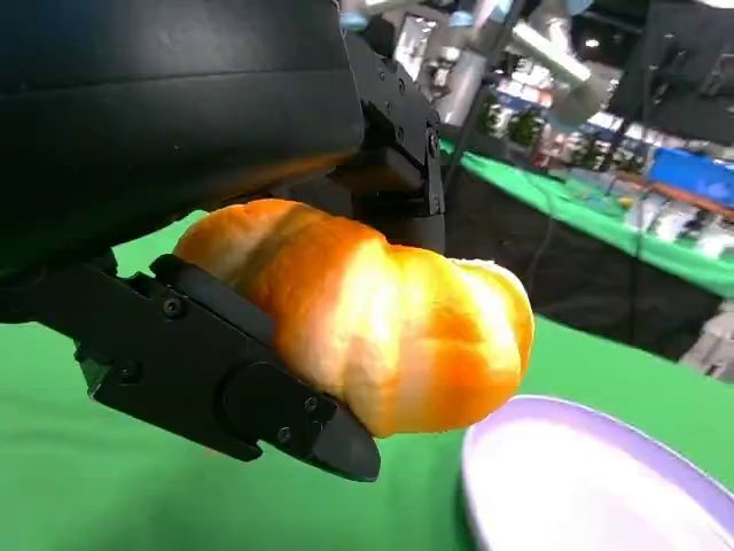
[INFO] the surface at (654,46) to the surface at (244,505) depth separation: 79.3 in.
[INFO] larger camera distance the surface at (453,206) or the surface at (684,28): The surface at (684,28).
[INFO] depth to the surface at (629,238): 35.9 in.
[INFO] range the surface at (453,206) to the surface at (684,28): 78.4 in.
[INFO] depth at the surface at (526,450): 11.2 in.
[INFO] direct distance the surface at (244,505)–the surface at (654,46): 109.3 in.
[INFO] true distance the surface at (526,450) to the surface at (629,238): 30.6 in.
